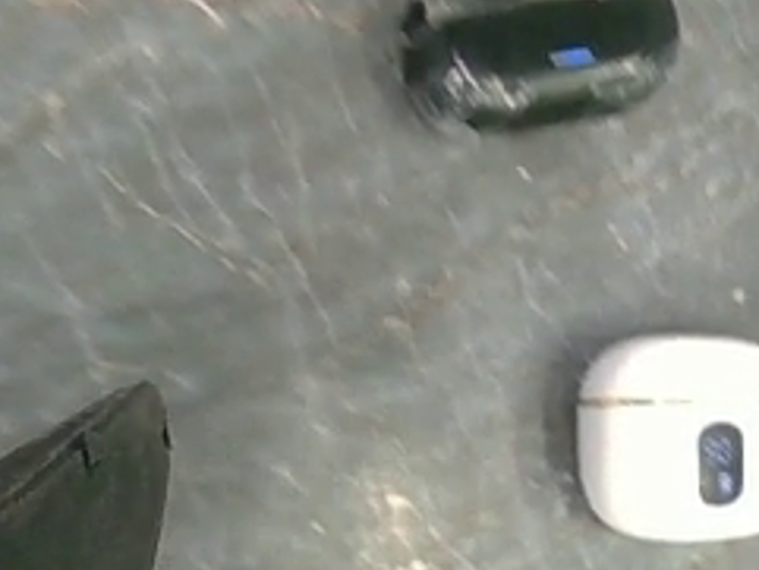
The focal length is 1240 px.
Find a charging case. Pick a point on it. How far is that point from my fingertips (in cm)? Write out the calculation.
Where the fingertips would meet: pixel (483, 418), depth ≈ 14.9 cm
Charging case: pixel (688, 436), depth ≈ 26.6 cm
Ahead = object depth - fingertip depth = 26.6 - 14.9 = 11.7 cm
Right of the fingertips ≈ 4.3 cm
Down from the fingertips ≈ 1.8 cm
Distance = √(ahead² + right² + down²) = √(11.7² + 4.3² + 1.8²) = 12.6 cm
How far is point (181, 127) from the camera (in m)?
0.259
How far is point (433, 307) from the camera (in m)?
0.274
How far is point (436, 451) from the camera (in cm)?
27.0
